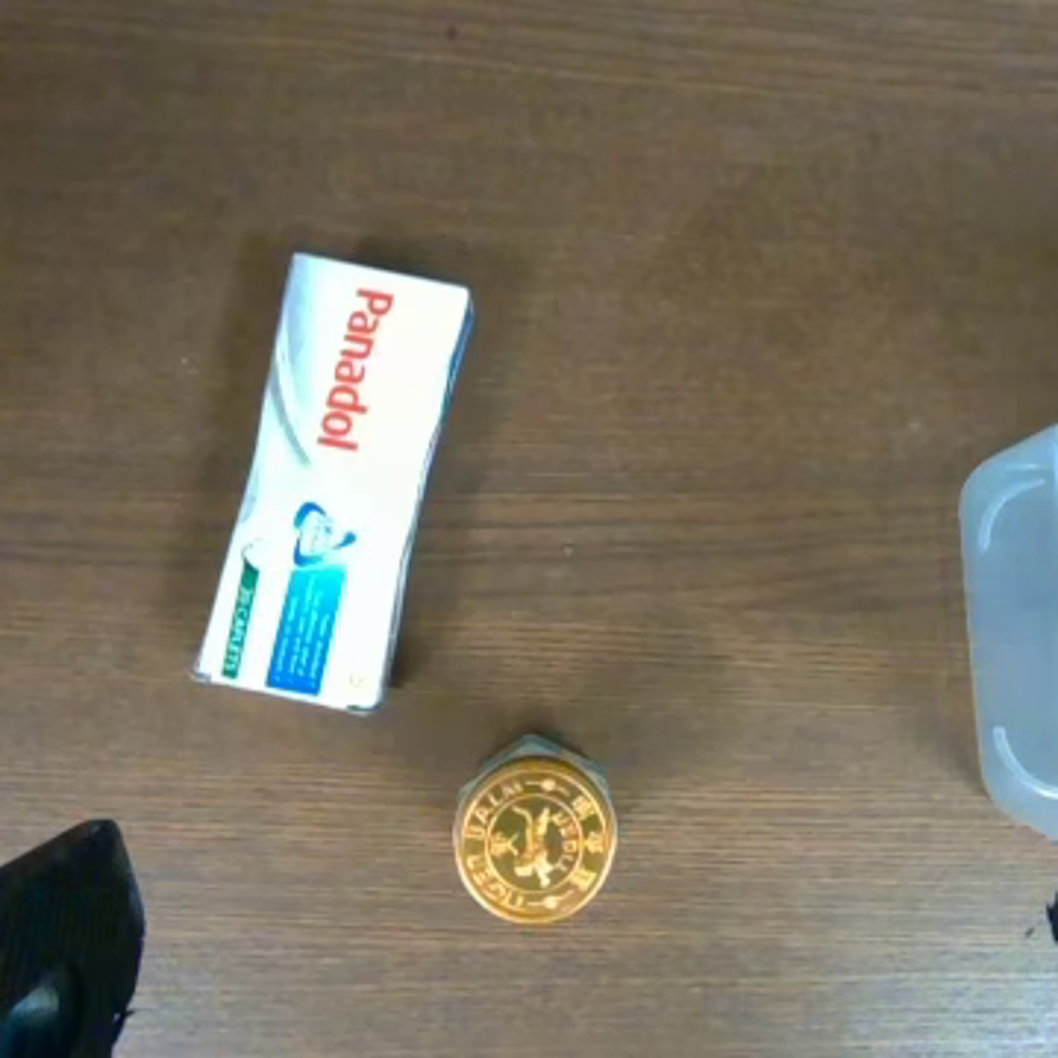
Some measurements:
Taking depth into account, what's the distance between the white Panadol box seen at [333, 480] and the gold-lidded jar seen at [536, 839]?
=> 108 millimeters
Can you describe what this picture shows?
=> A white Panadol box and a gold-lidded Tiger Balm jar sit on a brown wood-grain surface, with part of a translucent container at the right edge and a black gripper finger at the lower left.
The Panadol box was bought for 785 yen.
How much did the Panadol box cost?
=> 785 yen
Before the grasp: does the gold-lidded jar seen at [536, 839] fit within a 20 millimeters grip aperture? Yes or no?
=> No
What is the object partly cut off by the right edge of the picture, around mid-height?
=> a translucent container
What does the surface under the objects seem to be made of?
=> wood or wood-look laminate
